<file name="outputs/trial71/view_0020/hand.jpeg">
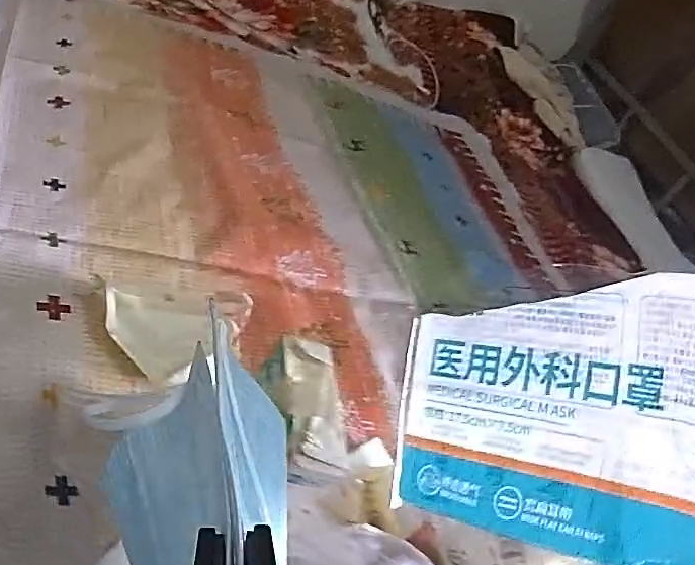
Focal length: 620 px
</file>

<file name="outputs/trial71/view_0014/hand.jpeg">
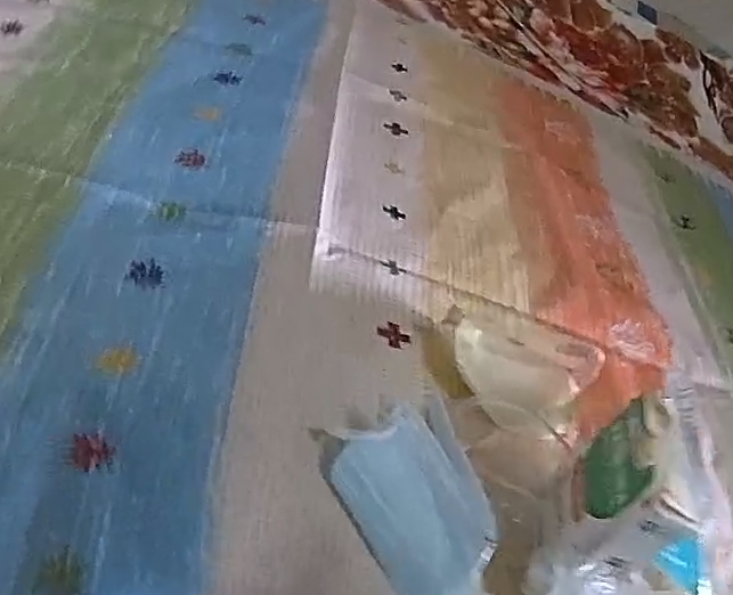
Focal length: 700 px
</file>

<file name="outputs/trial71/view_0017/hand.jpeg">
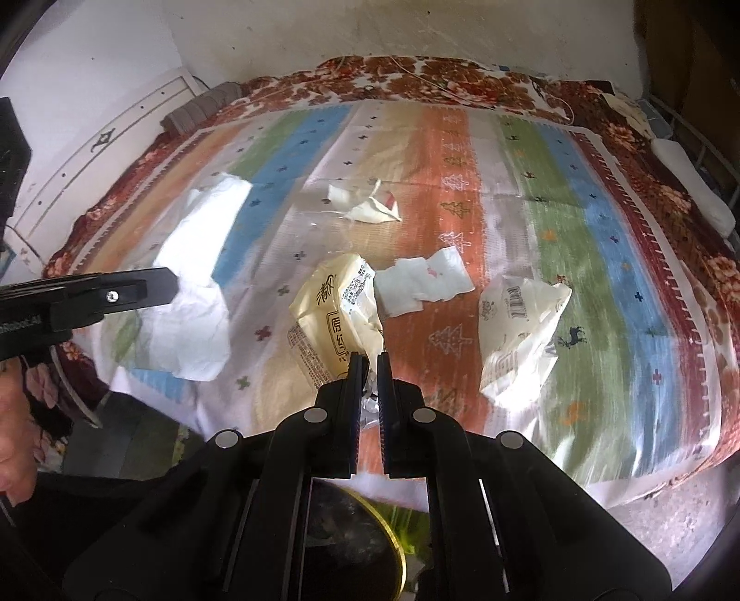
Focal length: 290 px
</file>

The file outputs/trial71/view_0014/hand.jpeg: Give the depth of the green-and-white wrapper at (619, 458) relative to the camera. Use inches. 11.6 inches.
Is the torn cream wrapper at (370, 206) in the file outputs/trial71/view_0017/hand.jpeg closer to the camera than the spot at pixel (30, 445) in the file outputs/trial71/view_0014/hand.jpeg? Nope.
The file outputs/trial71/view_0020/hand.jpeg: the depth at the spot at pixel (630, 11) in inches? 45.8 inches.
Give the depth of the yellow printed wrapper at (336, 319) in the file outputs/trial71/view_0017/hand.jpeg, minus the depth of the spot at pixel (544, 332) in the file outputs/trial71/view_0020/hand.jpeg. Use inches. -3.2 inches.
